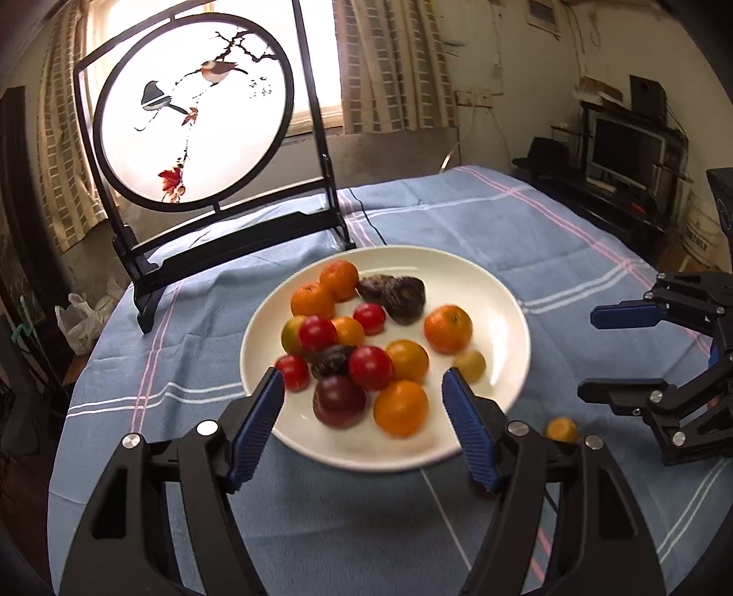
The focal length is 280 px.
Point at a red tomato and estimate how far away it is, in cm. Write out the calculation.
Pixel: (370, 365)
Edge pixels: (348, 368), (393, 368)
Span in pixels = 393 - 348 = 45 px
Actual span ≈ 3.0 cm
Distance from the camera = focal length · actual span / span in pixels = 280 · 3.0 / 45 = 18.7 cm
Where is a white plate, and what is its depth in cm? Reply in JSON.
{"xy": [451, 278], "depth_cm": 30.0}
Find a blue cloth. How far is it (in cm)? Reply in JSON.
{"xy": [319, 528], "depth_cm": 14.1}
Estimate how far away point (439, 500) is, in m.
0.148
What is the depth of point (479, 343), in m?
0.238
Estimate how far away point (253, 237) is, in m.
0.396
